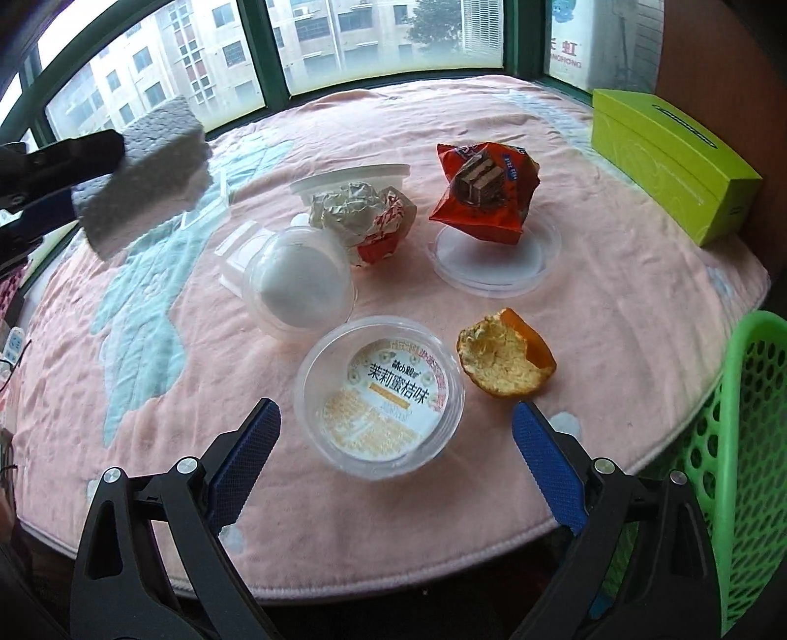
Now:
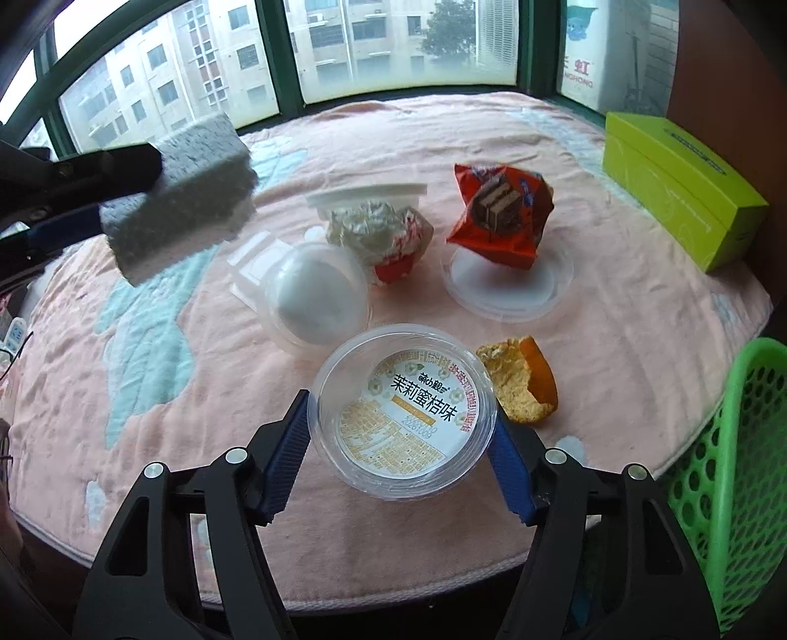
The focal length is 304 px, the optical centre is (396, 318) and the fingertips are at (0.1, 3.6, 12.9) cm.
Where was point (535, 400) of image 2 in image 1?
[534, 370]
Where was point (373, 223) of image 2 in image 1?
[353, 203]
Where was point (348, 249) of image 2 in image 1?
[329, 231]
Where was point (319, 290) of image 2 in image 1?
[303, 273]
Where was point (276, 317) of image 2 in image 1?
[260, 302]
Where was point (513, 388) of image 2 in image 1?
[503, 364]
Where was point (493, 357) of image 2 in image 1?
[477, 337]
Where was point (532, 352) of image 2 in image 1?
[521, 327]
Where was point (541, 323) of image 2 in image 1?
[529, 297]
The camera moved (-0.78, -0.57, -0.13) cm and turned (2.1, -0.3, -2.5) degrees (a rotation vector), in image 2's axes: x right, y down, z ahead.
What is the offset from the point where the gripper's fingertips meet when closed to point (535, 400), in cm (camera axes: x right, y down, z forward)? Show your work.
In image 1: (534, 370)
Lens distortion: too large to triangulate
Estimated depth ≈ 13.0 cm
Right of the camera ≈ 6.7 cm
Down from the camera ≈ 3.9 cm
From the fingertips = (right, down, depth) - fingertips = (6.7, 3.9, 13.0) - (0.1, 3.6, 12.9) = (6.6, 0.3, 0.1) cm
Between the fingers? no
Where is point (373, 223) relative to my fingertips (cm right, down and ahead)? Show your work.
In image 1: (353, 203)
Lens distortion: too large to triangulate
Estimated depth ≈ 16.4 cm
Right of the camera ≈ -1.3 cm
Down from the camera ≈ -5.3 cm
From the fingertips = (right, down, depth) - fingertips = (-1.3, -5.3, 16.4) - (0.1, 3.6, 12.9) = (-1.4, -8.9, 3.5) cm
Between the fingers? no
